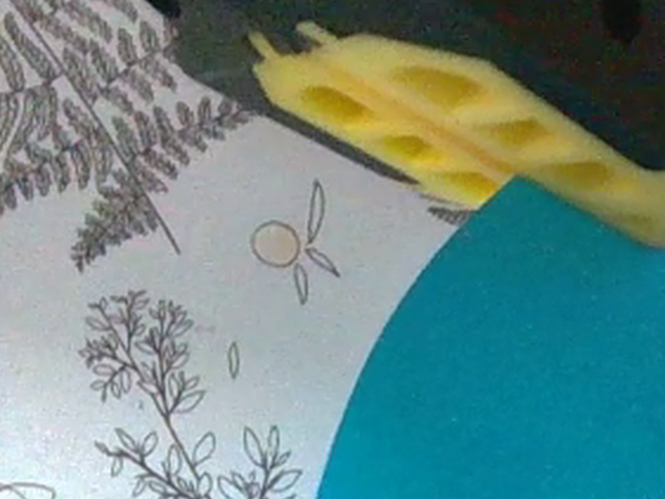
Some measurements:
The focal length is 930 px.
What distance separates point <450, 102> from the camera? Use centimeters. Answer: around 9.4 cm
What distance separates point <486, 315> from the camera? Use centimeters. Answer: around 11.2 cm
What distance separates point <218, 334> from the camera? Use centimeters. Answer: around 15.6 cm
